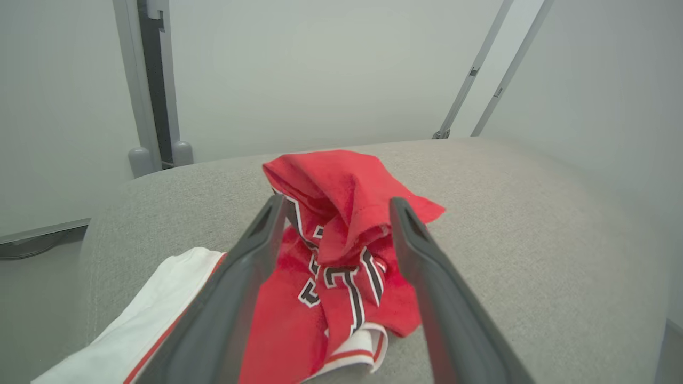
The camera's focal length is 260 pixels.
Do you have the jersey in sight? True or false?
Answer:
true
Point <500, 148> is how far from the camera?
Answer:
71.8 centimetres
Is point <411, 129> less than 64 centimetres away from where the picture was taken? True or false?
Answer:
false
